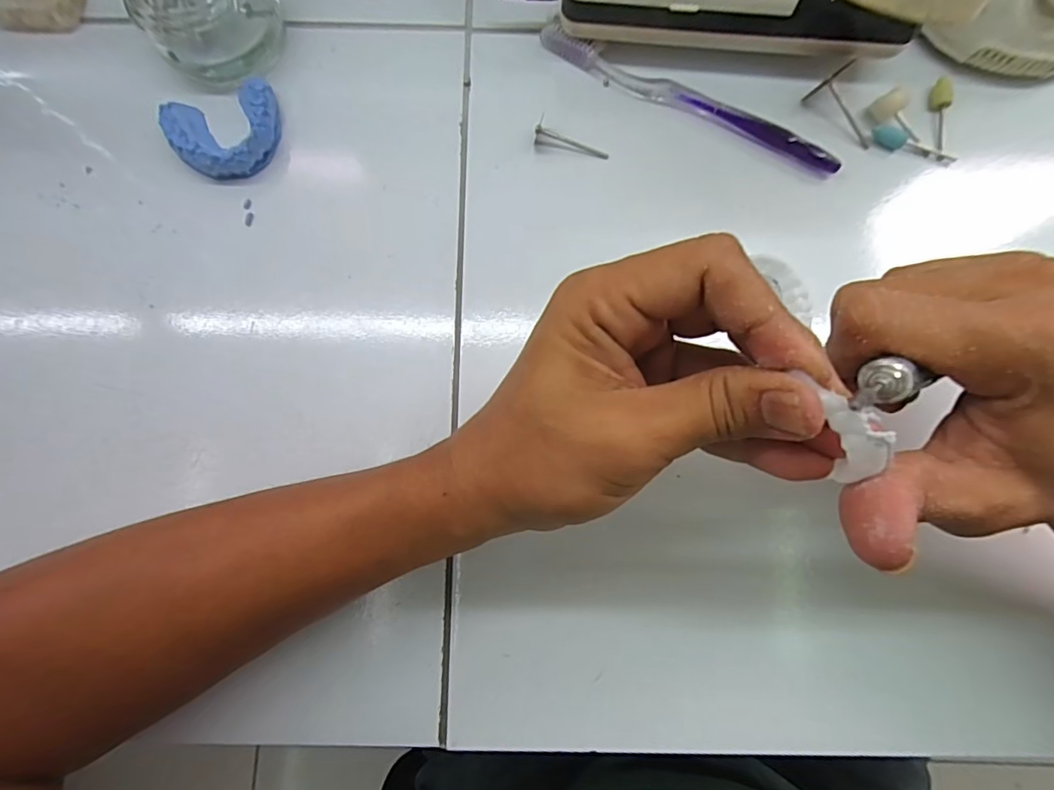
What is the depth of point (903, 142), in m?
0.295
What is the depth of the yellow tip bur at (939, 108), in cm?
30.1
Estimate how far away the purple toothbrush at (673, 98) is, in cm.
30.0
